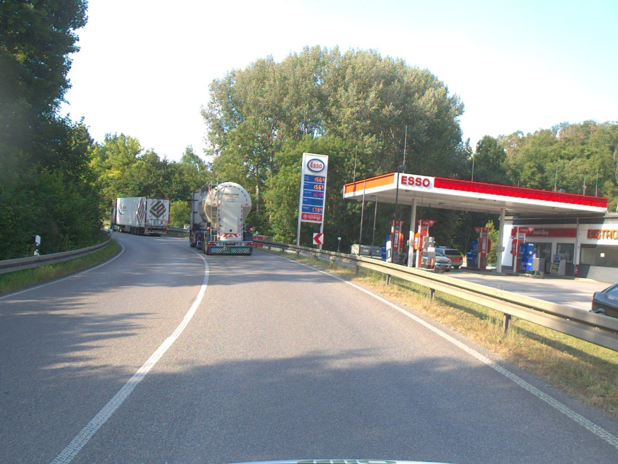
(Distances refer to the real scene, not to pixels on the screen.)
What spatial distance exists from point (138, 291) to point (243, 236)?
18.2m

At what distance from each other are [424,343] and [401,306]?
13.6 ft

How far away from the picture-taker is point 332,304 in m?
12.9

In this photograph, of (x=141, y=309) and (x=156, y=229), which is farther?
(x=156, y=229)

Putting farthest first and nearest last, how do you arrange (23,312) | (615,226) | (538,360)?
(615,226) > (23,312) > (538,360)

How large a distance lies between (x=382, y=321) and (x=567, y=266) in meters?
38.4

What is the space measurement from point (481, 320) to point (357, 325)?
2.11m

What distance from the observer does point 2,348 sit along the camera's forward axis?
311 inches

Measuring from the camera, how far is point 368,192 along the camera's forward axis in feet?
138

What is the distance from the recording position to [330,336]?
29.5 ft

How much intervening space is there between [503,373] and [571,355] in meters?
1.69

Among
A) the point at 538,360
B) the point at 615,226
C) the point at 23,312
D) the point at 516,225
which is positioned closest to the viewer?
the point at 538,360

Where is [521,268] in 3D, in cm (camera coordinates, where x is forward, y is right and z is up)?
(4212, 1437, -234)

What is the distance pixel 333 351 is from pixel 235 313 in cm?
394

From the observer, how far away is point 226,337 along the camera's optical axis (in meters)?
8.92

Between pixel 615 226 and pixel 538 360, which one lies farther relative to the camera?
pixel 615 226

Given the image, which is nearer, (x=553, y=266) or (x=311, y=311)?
(x=311, y=311)

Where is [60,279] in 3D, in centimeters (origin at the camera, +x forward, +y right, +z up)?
(1831, -728, -132)

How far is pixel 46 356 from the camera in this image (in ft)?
24.4

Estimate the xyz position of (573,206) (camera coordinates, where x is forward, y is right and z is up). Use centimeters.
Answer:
(4086, 1741, 158)

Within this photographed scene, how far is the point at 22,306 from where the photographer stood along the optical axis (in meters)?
12.0

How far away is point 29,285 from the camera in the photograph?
15939 millimetres

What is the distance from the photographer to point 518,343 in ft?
27.9
